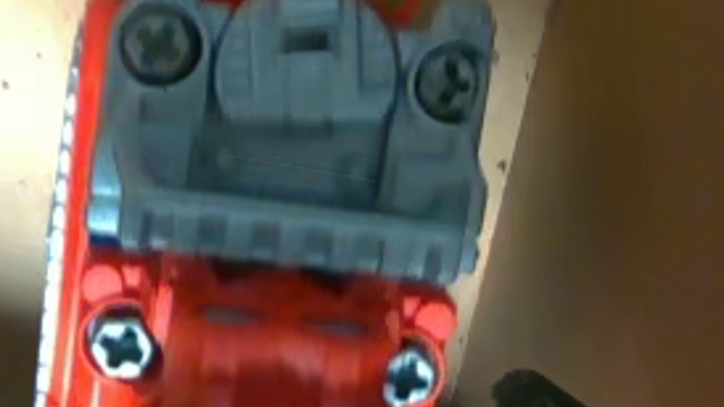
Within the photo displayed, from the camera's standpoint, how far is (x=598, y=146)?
16.1 cm

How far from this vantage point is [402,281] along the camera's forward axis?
0.408 feet

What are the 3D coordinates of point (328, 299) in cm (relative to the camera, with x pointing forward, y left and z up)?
(12.2, 0.5, -1.3)

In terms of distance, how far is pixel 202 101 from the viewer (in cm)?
11.5

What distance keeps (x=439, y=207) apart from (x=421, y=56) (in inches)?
0.81

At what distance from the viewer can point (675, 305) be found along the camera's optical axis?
130mm

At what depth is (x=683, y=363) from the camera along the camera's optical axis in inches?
4.94

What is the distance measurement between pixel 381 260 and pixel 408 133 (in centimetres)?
1.8

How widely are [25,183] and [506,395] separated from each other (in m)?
0.113

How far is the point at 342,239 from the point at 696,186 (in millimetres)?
51

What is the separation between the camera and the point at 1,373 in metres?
0.177

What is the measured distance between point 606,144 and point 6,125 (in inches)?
4.51

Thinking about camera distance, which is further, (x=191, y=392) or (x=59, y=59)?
(x=59, y=59)

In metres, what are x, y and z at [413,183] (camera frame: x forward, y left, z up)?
(0.120, -0.006, 0.003)

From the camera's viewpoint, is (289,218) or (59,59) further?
(59,59)

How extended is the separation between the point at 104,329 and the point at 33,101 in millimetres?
73

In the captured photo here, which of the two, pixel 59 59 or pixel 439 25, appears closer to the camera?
pixel 439 25

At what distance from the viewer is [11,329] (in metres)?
0.175

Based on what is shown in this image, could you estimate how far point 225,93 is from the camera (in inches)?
4.55

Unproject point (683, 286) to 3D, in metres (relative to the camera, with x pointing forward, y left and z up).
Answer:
(0.129, -0.043, -0.011)

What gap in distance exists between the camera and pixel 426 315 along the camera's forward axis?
4.94 inches
